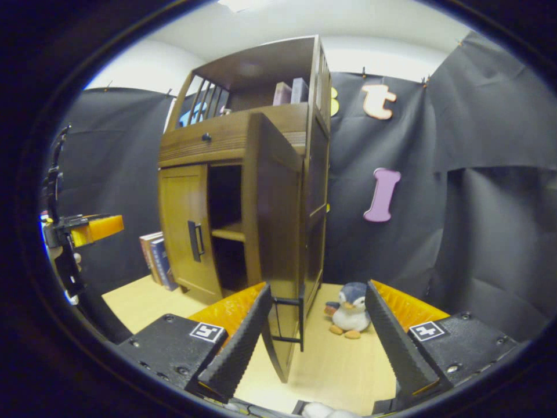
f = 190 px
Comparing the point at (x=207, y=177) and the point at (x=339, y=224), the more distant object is the point at (x=339, y=224).
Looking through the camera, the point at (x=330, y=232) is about 0.961 metres away.
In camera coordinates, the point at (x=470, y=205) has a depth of 0.421 metres.
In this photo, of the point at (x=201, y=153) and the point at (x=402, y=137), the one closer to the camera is the point at (x=201, y=153).
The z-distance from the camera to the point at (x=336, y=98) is 0.844 metres.
